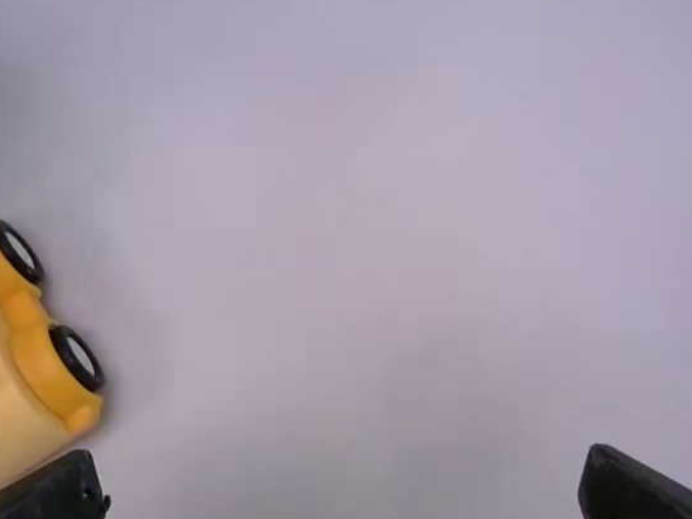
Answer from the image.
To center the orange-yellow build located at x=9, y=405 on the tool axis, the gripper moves 10 centimeters to the left and 2 centimeters down.
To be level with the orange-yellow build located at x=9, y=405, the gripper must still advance 5 centimeters.
